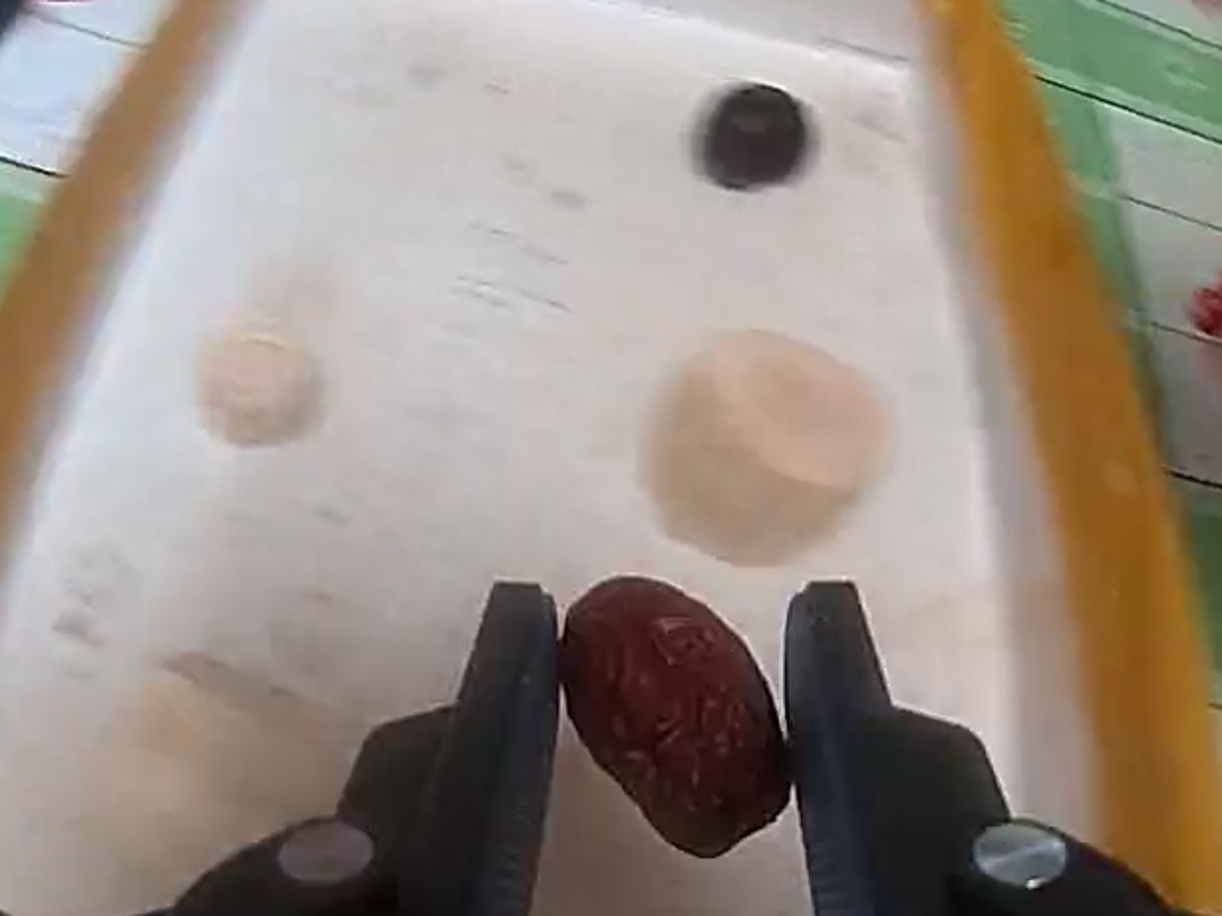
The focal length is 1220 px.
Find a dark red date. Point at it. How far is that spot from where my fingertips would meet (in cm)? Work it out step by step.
Where the fingertips would meet: at (661, 621), depth ≈ 13.1 cm
Dark red date: at (680, 740), depth ≈ 10.6 cm
Forward = object depth - fingertip depth = 10.6 - 13.1 = -2.5 cm
Right of the fingertips ≈ 0.2 cm
Down from the fingertips ≈ 0.5 cm
Total distance = √(forward² + right² + down²) = √((-2.5)² + 0.2² + 0.5²) = 2.6 cm
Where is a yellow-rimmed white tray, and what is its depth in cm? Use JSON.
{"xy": [1054, 209], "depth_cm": 25.2}
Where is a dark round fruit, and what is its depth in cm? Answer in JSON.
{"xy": [756, 134], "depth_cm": 27.7}
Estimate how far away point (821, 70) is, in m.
0.323
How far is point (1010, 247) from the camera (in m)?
0.268
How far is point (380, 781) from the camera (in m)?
0.088
